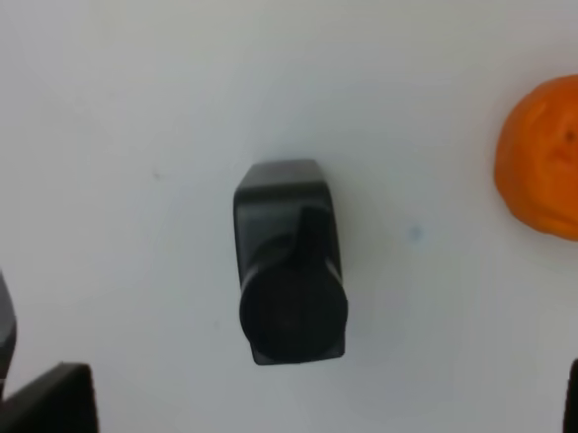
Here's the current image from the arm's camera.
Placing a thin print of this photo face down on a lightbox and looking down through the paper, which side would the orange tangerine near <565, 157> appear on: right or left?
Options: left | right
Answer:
left
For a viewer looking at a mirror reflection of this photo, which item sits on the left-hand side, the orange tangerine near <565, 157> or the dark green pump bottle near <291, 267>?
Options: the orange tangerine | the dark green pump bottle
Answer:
the orange tangerine
